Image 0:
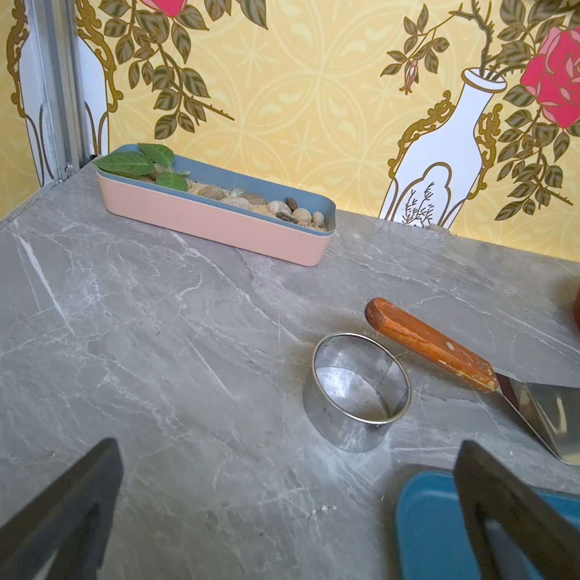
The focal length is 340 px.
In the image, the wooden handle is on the right.
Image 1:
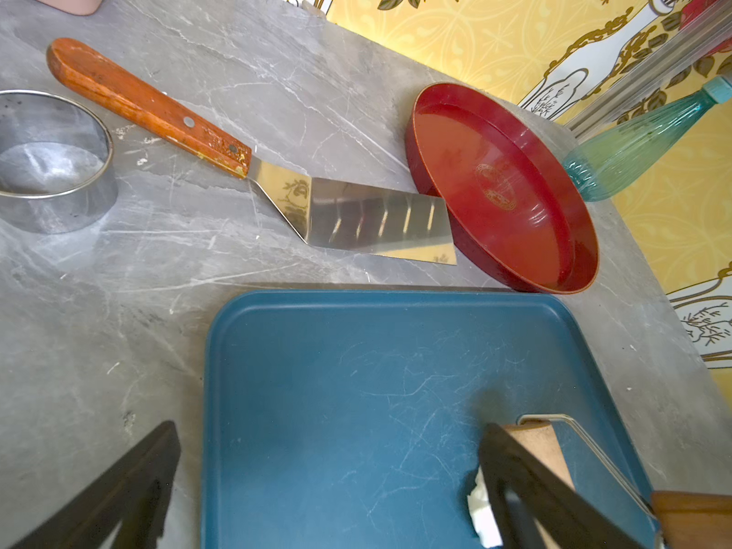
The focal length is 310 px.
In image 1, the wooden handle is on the left.
